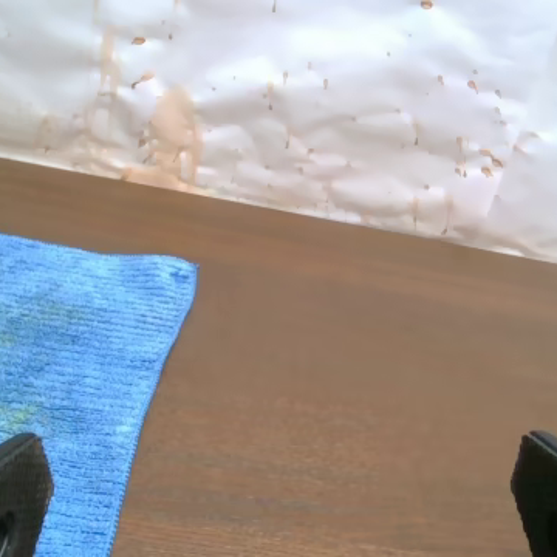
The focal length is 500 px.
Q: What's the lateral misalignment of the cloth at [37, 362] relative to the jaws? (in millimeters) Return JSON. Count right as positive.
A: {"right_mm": -164}
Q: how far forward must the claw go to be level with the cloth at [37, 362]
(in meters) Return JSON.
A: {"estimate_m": 0.187}
